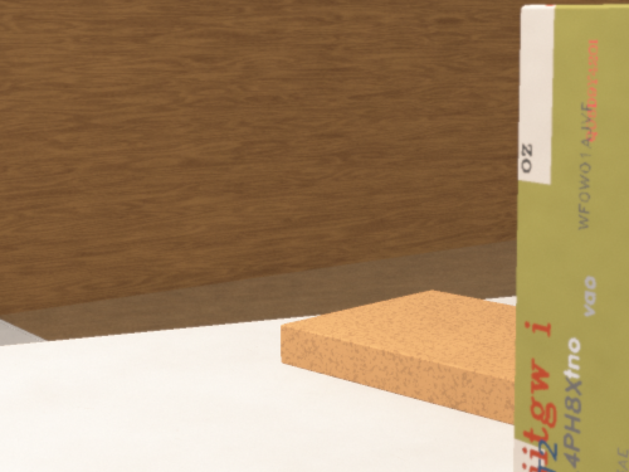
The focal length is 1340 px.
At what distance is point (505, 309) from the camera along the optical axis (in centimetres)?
71.7

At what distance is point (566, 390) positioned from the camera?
0.366 m

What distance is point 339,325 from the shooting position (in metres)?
0.683

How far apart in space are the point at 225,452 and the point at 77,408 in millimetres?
97

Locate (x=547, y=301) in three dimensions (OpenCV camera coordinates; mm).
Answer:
(64, 18, 368)

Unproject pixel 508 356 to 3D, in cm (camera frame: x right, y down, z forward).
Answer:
(9.0, 5.6, 61.9)

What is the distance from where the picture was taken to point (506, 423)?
58.8 cm

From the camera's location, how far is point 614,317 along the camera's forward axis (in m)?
0.348

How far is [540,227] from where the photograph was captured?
1.207 ft

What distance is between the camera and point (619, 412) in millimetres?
350

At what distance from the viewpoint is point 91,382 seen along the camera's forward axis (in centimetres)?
66.0

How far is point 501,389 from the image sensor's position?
58.6cm

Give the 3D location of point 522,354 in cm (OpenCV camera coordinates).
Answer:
(5.9, 3.3, 37.9)
